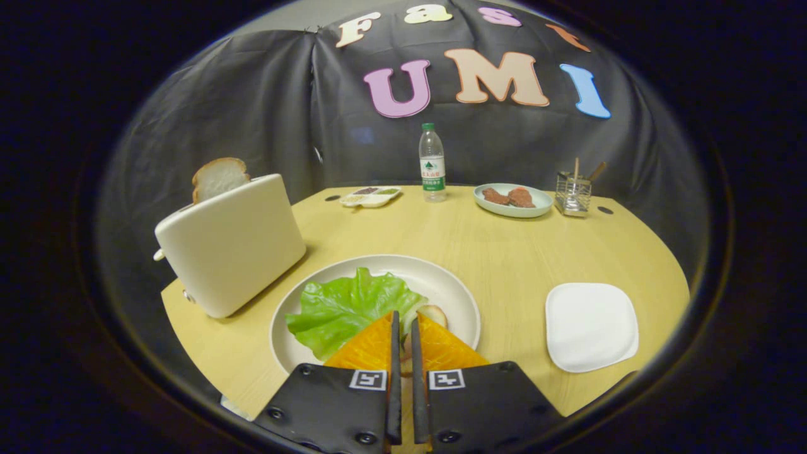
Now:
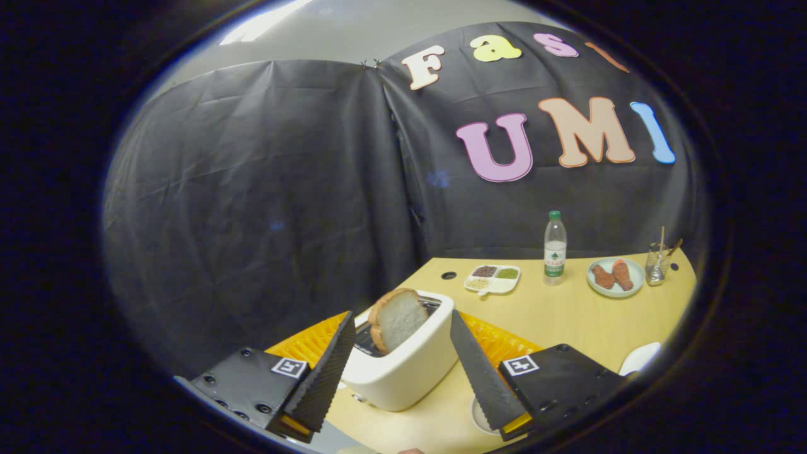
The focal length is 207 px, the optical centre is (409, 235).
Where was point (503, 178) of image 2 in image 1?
[400, 114]
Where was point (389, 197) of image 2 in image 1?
[290, 135]
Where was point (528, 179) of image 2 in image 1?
[426, 115]
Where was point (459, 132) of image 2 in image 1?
[366, 77]
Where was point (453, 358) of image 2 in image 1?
[289, 250]
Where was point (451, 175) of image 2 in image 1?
[352, 113]
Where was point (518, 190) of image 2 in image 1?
[416, 125]
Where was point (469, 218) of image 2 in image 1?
[364, 153]
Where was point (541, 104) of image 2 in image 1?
[447, 53]
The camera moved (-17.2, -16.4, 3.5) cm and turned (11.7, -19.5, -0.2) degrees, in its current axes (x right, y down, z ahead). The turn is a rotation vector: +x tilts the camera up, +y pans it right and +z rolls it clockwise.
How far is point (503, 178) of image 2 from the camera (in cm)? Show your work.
In image 1: (400, 114)
Lens distortion: too large to triangulate
Estimated depth: about 80.6 cm
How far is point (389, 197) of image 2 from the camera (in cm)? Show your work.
In image 1: (290, 135)
Lens distortion: too large to triangulate
Estimated depth: about 96.2 cm
